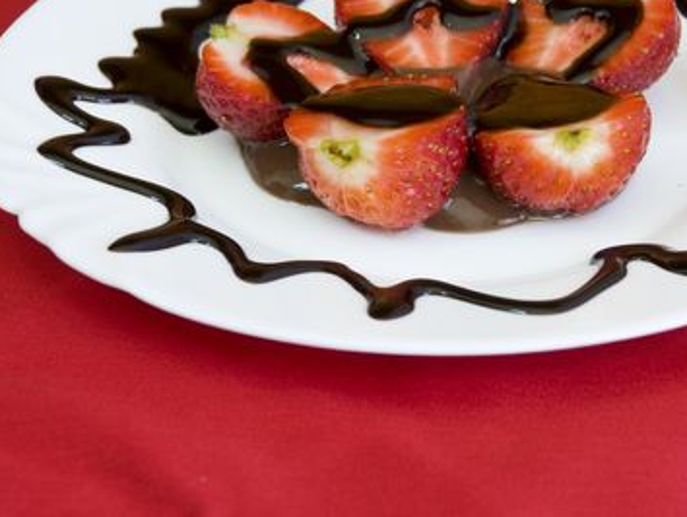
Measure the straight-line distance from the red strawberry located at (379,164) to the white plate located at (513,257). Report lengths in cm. Approx. 3.2 cm.
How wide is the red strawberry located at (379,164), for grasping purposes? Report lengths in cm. Approx. 3.1 cm.
